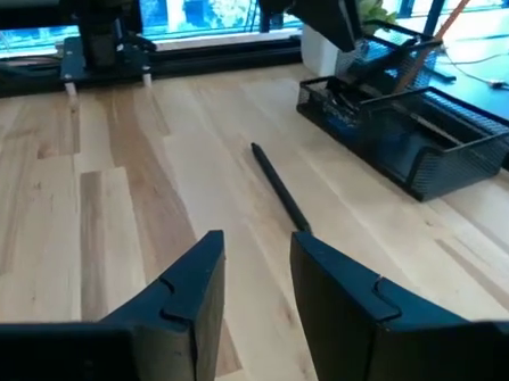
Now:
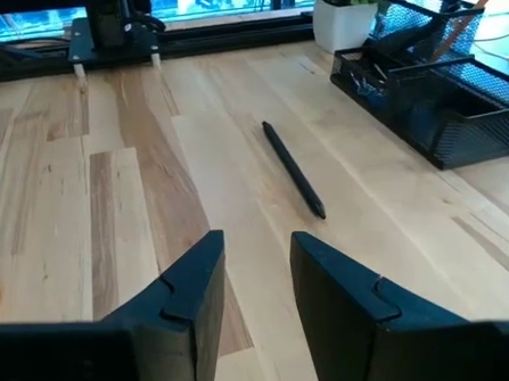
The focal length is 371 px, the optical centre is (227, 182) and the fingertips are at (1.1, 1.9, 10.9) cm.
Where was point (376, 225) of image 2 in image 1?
[362, 246]
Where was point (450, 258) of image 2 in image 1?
[433, 279]
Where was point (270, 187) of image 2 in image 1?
[259, 208]
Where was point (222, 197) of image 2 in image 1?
[212, 217]
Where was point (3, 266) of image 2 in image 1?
out of view
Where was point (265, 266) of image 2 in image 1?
[256, 285]
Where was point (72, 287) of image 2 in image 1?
[60, 307]
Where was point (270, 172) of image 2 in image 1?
[259, 193]
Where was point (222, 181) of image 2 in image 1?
[212, 202]
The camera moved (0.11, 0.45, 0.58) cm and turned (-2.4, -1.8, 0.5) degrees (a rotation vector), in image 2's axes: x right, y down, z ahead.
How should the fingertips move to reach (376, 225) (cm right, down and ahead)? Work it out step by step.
Same point in image 1: (362, 246)
Lens distortion: small
With the camera's turn undone = (362, 246) rotated by (2.4, 1.8, -0.5) degrees = (375, 230)
Shift in y = 230 - 225 = 5 px, too small to triangulate
Estimated depth: about 27.8 cm
Right of the camera = (x - centre x) * depth / focal length = (376 - 227) * 27.8 / 371 = 11.2 cm
Down from the camera = (y - centre y) * depth / focal length = (225 - 182) * 27.8 / 371 = 3.2 cm
Offset = (right, down, depth) - fingertips = (11.2, 3.2, 27.8) - (1.1, 1.9, 10.9) = (10.1, 1.3, 16.9) cm
Between the fingers? no
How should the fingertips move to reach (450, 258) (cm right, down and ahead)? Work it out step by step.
Same point in image 1: (433, 279)
Lens distortion: small
With the camera's turn undone = (433, 279) rotated by (2.4, 1.8, -0.5) degrees = (447, 262)
Shift in y = 262 - 258 = 4 px, too small to triangulate
Estimated depth: about 25.3 cm
Right of the camera = (x - centre x) * depth / focal length = (450 - 227) * 25.3 / 371 = 15.2 cm
Down from the camera = (y - centre y) * depth / focal length = (258 - 182) * 25.3 / 371 = 5.2 cm
Offset = (right, down, depth) - fingertips = (15.2, 5.2, 25.3) - (1.1, 1.9, 10.9) = (14.1, 3.3, 14.4) cm
Between the fingers? no
